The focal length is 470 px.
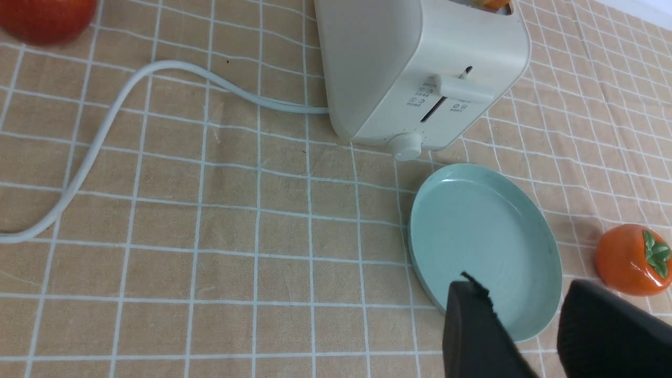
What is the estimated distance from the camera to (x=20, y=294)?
296 millimetres

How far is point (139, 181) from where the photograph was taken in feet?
1.180

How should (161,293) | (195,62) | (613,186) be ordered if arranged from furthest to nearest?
(613,186), (195,62), (161,293)

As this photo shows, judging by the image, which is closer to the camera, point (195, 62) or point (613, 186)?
point (195, 62)

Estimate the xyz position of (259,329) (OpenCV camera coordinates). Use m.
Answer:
(-0.061, 0.103, 0.362)

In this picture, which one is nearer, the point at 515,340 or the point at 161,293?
the point at 161,293

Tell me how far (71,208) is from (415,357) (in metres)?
0.301

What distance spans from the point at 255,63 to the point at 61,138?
0.186m

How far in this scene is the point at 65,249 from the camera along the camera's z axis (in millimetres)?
318

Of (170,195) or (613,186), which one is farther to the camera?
(613,186)

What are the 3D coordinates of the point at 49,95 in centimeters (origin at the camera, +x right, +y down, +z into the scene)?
(-21.3, -7.3, 35.1)

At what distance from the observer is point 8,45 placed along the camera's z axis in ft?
1.145

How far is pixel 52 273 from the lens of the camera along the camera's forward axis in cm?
30.9

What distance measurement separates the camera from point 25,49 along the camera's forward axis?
35.5cm

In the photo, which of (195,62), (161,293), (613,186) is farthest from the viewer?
(613,186)

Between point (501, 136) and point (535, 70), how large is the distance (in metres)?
0.168

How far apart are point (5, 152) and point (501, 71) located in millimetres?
365

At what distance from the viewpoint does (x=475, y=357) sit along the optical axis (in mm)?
79

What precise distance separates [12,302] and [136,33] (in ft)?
0.772

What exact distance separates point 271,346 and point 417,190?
0.225m

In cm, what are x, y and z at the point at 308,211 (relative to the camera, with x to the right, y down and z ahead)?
(-2.7, 1.5, 42.5)

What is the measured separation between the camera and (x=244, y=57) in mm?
454

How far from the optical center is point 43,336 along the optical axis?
0.963ft
